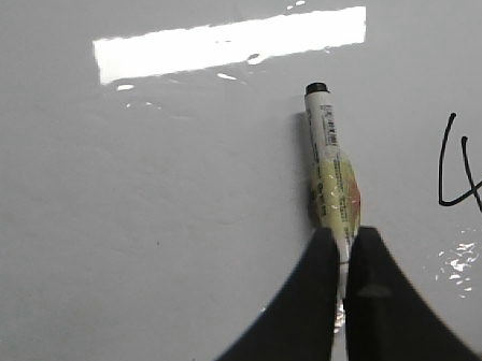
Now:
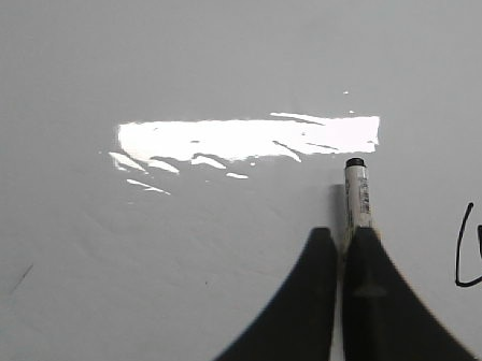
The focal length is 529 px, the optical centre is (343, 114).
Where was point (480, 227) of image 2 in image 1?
[464, 138]
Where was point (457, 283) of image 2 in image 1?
[441, 202]
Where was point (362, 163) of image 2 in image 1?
[324, 89]
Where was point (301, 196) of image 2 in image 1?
[259, 130]
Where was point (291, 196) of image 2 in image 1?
[246, 132]
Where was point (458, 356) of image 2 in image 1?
on the gripper
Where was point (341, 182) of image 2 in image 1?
[302, 110]
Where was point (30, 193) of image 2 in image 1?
out of view
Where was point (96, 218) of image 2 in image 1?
[15, 190]
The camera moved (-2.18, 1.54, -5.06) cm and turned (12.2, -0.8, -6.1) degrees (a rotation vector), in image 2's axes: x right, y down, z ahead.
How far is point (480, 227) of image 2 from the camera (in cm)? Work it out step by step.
In image 1: (464, 138)
Lens distortion: small
Without the rotation = (464, 138) rotated by (-12.2, 0.8, 6.1) degrees = (467, 268)
Shift in y = 268 - 227 = 41 px
Pixels from centre = 268 - 114 = 154 px
Depth = (focal length × move down - pixels from centre × move ahead) / shift = (529 × 1.54 - 154 × (-5.06)) / 41 = (814.66 - (-779.24)) / 41 = 1593.9 / 41 = 38.9 cm
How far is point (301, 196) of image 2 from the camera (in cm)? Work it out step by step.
In image 1: (259, 130)
Lens distortion: small
Without the rotation = (259, 130) rotated by (-12.2, 0.8, 6.1) degrees = (257, 236)
Shift in x = 257 - 301 = -44 px
Pixels from centre = 257 - 343 = -86 px
Depth = (focal length × move right - pixels from centre × move ahead) / shift = (529 × (-2.18) - (-86) × (-5.06)) / (-44) = (-1153.22 - 435.16) / (-44) = -1588.38 / (-44) = 36.1 cm
